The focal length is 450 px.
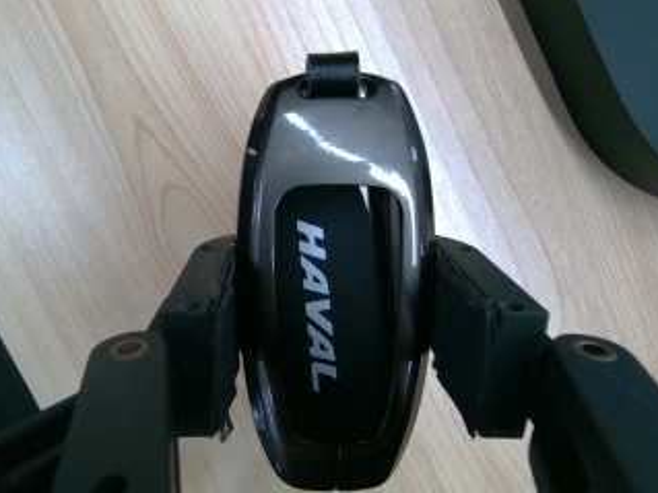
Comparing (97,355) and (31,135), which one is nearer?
(97,355)

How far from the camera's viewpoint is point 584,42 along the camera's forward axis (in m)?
0.173

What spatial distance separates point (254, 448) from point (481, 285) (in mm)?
167

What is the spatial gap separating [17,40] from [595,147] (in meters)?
0.249

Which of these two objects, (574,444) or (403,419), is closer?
(574,444)

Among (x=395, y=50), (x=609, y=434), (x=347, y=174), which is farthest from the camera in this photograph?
(x=395, y=50)

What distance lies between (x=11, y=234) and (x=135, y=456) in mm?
186

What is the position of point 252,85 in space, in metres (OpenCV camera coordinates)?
(-0.033, -0.068, 0.188)

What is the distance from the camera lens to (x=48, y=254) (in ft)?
0.619

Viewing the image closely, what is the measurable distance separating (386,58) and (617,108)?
0.089 m

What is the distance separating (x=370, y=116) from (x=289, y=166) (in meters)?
0.015

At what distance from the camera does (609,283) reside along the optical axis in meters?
0.209

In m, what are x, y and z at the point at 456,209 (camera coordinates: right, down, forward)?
(0.055, -0.016, 0.200)

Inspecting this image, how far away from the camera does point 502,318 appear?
69mm

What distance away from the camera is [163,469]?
46 millimetres

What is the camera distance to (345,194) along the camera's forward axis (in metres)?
0.077

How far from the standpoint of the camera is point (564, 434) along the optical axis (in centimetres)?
6.3

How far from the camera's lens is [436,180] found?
198 mm

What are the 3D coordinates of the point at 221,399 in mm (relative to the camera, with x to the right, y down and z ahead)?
(-18, 26, 75)

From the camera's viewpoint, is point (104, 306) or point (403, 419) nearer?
point (403, 419)

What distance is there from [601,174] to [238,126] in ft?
0.519

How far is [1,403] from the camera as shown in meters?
0.196

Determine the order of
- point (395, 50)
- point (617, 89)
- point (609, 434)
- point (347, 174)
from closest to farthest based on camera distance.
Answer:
point (609, 434) < point (347, 174) < point (617, 89) < point (395, 50)
